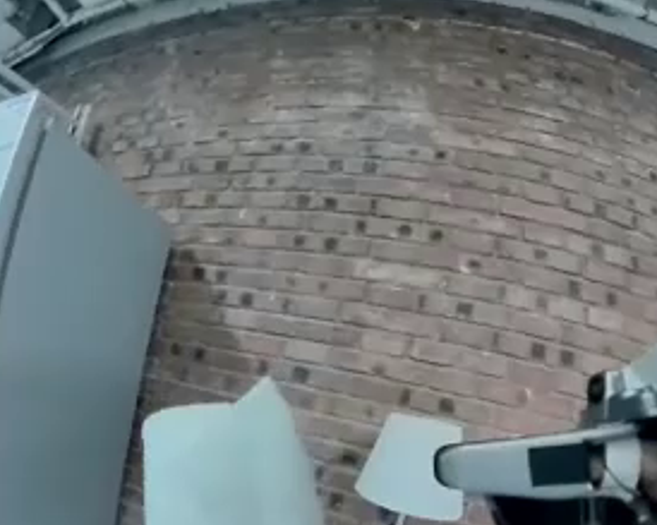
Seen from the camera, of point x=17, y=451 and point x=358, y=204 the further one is point x=358, y=204.
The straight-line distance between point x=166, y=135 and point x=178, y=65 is 12.8 inches.
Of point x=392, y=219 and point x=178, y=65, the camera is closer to point x=392, y=219.
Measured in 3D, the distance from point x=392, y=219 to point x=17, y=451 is 39.2 inches.
